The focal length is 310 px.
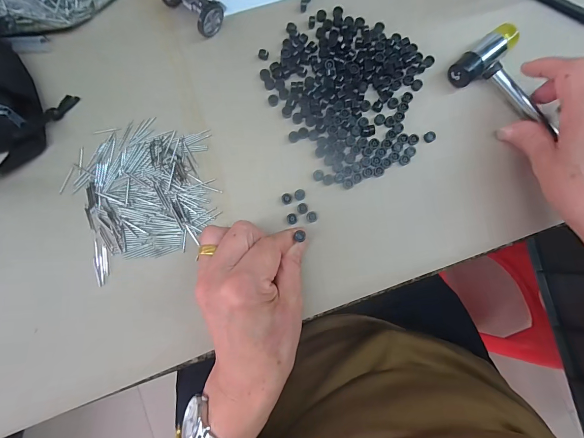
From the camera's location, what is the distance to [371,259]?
0.267 meters

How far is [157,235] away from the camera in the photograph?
0.255 meters

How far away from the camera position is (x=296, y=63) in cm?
27.2

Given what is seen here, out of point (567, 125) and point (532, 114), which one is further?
point (532, 114)

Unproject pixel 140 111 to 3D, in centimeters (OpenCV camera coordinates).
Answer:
(-13.2, -9.3, 27.0)

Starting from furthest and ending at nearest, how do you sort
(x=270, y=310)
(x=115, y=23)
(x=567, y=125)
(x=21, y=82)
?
(x=115, y=23) > (x=21, y=82) > (x=567, y=125) > (x=270, y=310)

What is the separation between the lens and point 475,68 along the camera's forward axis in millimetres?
264

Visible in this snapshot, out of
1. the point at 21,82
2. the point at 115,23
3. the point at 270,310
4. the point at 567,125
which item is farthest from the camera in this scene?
the point at 115,23

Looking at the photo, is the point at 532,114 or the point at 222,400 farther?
the point at 532,114

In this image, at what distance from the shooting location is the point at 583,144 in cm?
21.3

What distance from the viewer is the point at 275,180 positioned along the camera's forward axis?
26.6cm

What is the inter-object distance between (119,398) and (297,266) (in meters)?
1.544

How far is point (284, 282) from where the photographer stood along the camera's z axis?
22.2 cm

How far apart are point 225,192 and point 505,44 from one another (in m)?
0.272

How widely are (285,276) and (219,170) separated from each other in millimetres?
107

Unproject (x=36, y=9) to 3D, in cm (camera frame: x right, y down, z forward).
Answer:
(-20.4, -16.7, 24.7)

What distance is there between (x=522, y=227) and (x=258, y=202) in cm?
23.0

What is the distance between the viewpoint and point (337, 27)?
0.283 meters

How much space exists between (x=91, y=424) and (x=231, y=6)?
169.4cm

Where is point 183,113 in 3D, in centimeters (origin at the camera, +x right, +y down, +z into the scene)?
(-9.4, -9.2, 27.0)

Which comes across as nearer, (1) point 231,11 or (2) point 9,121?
(2) point 9,121

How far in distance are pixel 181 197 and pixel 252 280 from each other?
0.110 meters

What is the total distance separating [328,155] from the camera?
0.269m
